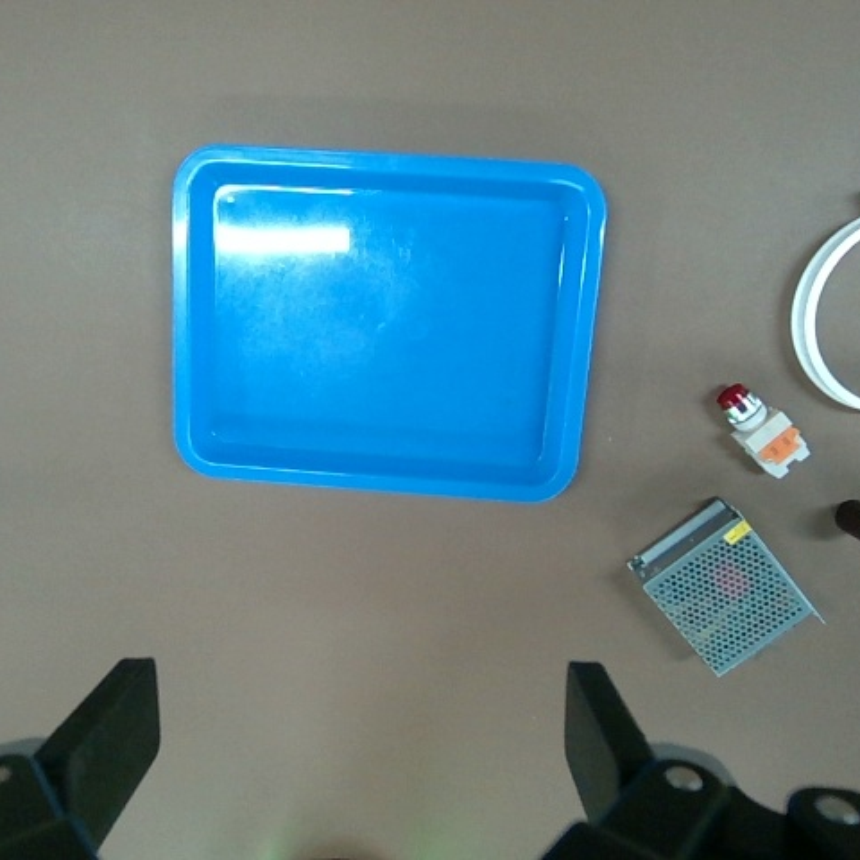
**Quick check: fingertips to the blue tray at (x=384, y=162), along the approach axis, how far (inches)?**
14.8 in

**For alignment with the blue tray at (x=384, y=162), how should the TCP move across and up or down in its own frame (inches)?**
left: 0.2 in and up: 9.3 in

